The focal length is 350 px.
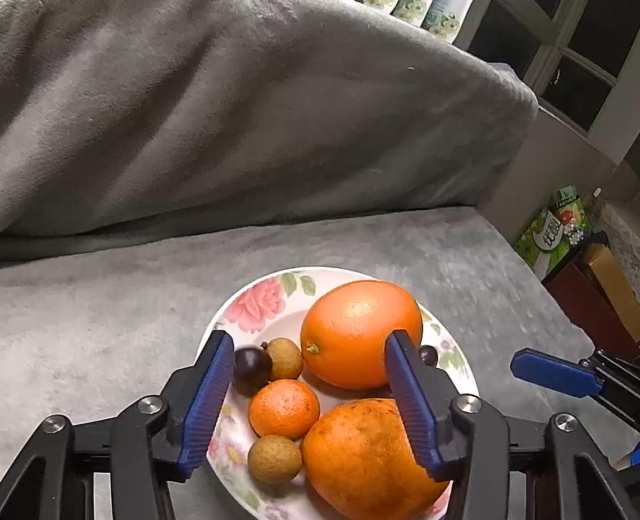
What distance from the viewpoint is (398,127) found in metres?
0.291

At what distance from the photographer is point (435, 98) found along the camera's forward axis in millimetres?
284

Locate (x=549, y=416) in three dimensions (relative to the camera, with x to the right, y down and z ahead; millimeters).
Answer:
(207, 142, 237)

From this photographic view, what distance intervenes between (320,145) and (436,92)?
0.127 meters

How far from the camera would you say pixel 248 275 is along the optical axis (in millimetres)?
252

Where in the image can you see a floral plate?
(259, 302)

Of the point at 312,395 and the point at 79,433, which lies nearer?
the point at 79,433

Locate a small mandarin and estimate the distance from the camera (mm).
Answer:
[284, 408], 156 mm

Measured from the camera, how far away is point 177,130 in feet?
0.616

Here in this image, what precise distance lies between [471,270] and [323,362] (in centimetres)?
24.5

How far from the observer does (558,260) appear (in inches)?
25.82

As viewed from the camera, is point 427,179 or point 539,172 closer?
point 427,179

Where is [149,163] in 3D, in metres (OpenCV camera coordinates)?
(-0.108, -0.061, 0.194)

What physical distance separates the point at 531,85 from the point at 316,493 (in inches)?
83.16

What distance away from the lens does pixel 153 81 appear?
157 millimetres

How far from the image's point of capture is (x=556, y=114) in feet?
4.839

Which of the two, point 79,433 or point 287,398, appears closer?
point 79,433

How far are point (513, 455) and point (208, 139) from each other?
0.220 m

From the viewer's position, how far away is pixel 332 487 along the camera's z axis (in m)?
0.125

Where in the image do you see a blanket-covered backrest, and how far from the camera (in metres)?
[147, 99], 0.164 metres
